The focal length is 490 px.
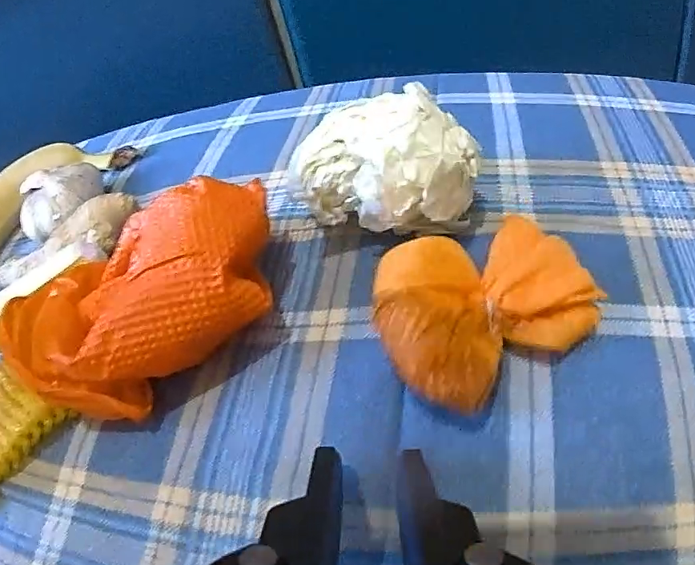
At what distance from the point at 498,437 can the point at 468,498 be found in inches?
0.77

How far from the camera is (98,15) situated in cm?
37.5

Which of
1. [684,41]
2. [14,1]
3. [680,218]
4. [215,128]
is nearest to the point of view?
[680,218]

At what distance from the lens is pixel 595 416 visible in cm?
12.4

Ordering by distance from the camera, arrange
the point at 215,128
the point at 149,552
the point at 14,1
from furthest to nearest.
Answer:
1. the point at 14,1
2. the point at 215,128
3. the point at 149,552

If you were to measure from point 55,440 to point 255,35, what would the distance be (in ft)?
1.309

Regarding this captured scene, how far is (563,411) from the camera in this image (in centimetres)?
12.7

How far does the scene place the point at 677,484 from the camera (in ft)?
0.340

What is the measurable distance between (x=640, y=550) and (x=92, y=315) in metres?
0.179

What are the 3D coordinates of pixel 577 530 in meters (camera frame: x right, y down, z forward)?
(0.059, 0.062, 0.104)

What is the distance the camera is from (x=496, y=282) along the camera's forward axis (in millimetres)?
140

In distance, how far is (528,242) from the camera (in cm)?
14.6

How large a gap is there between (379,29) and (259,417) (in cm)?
41.1

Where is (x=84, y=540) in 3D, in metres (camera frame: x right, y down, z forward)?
(-0.089, 0.083, 0.130)

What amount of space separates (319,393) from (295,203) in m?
0.095

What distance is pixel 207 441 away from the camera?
0.146 m

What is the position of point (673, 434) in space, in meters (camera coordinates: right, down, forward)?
(0.093, 0.041, 0.113)

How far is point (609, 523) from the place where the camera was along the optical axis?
0.338 feet

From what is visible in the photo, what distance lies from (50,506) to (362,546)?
0.380ft

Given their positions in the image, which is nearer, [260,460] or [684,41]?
[260,460]

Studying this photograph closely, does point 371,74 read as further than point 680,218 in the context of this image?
Yes

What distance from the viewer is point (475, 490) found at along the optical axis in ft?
0.389
